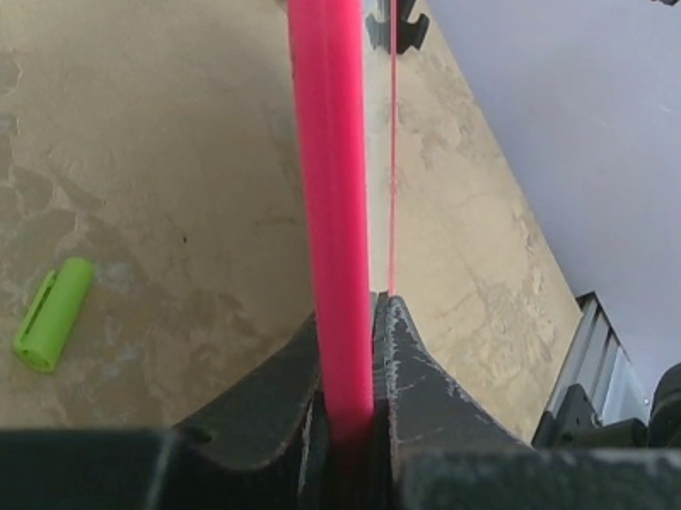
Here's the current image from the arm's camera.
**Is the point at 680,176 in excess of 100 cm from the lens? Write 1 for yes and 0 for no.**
0

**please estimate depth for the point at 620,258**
73.6 cm

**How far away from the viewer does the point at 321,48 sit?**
6.2 cm

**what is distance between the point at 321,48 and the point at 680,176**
71.8 cm

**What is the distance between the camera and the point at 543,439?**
51.7 cm

